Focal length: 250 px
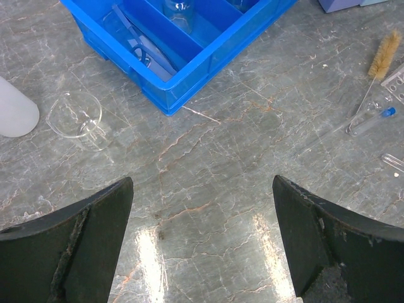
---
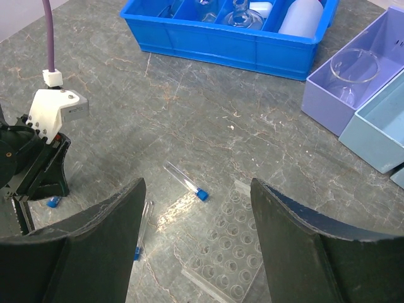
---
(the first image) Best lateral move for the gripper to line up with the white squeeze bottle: left.
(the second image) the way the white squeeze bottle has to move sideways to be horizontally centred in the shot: left.
